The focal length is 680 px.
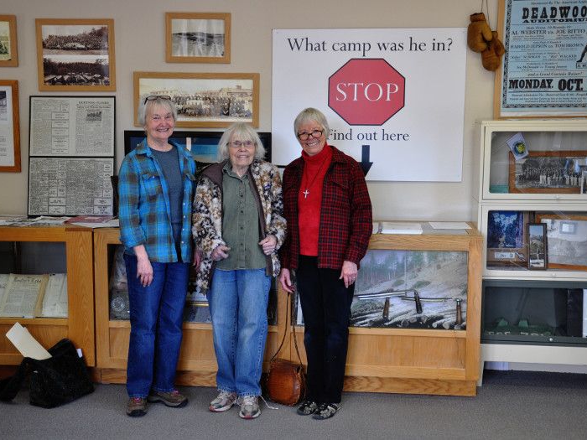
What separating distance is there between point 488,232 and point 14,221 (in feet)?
8.70

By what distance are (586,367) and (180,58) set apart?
2.97 m

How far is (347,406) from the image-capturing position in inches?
136

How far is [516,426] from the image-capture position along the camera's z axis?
3239 mm

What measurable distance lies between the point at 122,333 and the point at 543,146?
2521mm

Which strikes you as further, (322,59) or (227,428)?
(322,59)

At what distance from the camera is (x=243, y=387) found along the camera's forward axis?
335cm

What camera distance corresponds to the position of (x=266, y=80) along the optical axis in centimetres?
392

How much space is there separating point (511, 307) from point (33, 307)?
2.66 meters

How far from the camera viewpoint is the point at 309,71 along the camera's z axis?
12.7 ft

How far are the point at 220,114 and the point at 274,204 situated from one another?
932 millimetres

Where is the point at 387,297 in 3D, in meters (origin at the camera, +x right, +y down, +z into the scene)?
(0.50, 0.41, 3.60)

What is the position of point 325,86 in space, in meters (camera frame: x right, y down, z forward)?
(0.19, -0.76, 3.88)

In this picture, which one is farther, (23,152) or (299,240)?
(23,152)

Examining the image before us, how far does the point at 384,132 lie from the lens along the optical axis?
3893mm

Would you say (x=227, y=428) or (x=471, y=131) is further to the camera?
(x=471, y=131)

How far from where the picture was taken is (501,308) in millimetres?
3838

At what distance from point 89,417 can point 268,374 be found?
908 mm

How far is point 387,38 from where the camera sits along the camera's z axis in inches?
151

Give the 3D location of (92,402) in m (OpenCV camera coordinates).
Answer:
(-1.03, 0.94, 3.47)

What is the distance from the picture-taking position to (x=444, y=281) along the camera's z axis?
3.55 meters
